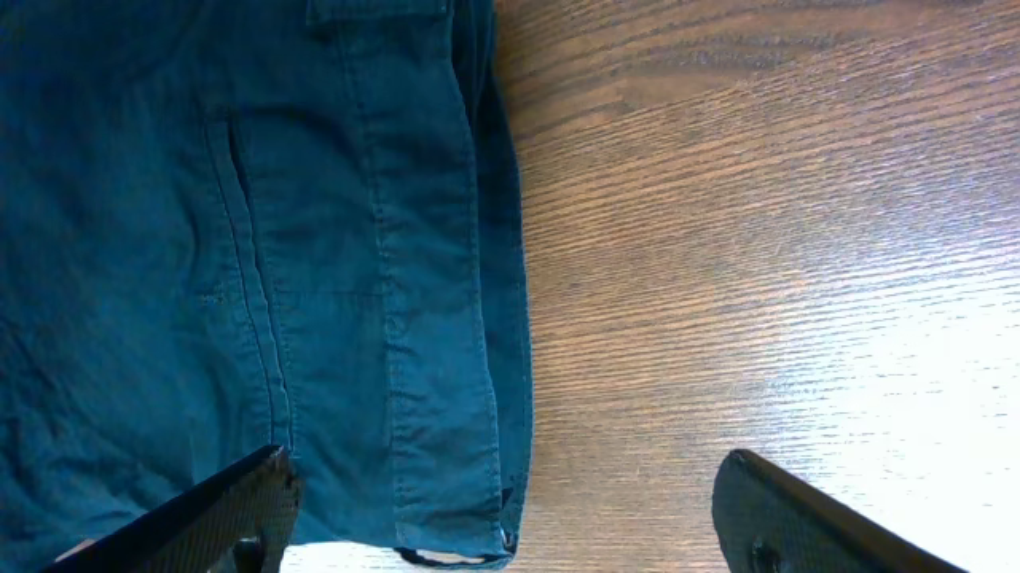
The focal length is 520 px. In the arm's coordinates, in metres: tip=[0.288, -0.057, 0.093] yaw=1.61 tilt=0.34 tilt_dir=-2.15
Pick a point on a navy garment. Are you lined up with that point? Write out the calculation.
Navy garment: pixel (263, 293)
Going straight down, the gripper lands at: (585, 315)
Gap right in the picture: about -0.134 m
Gap up in the picture: about 0.000 m
Picture right, in the arm's axes = (cos(yaw), sin(yaw)) = (cos(1.61), sin(1.61)) = (-0.039, 0.999)
Picture up, in the arm's axes = (-sin(yaw), cos(yaw)) = (-0.999, -0.039)
Move = gap right * picture right + gap up * picture up = -0.134 * (-0.039, 0.999) + 0.000 * (-0.999, -0.039) = (0.005, -0.134) m
Target = tip + move = (0.288, -0.057) + (0.005, -0.134) = (0.293, -0.191) m
Length of the move = sqrt(0.005^2 + (-0.134)^2) = 0.134 m
Lined up (within 0.02 m)? 0.134 >= 0.02, so no
